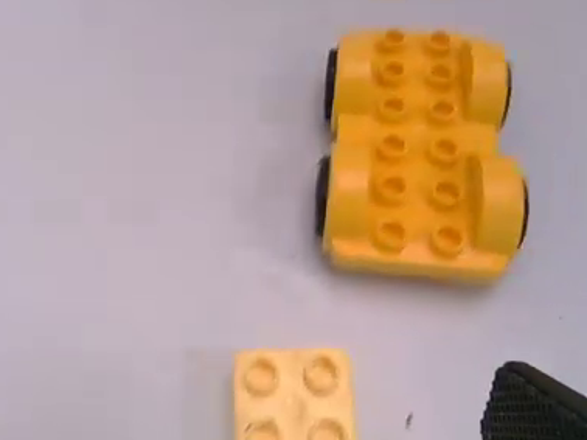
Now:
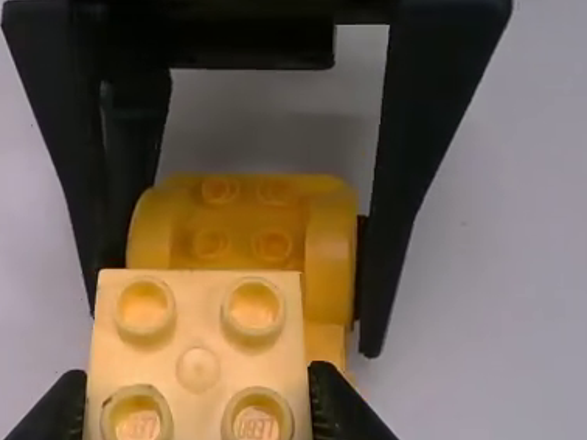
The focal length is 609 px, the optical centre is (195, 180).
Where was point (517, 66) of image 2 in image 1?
out of view
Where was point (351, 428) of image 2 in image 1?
on the gripper
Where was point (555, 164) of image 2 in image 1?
out of view
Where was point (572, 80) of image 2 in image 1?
out of view
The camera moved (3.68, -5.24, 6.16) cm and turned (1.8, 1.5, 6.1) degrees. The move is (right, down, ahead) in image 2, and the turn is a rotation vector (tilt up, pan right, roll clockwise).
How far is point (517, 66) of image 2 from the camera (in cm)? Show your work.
Match in image 1: out of view, so can't triangulate
Estimated depth ≈ 20.0 cm
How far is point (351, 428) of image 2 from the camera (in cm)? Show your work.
Match in image 1: it moves with the camera, so can't triangulate
Estimated depth ≈ 7.1 cm
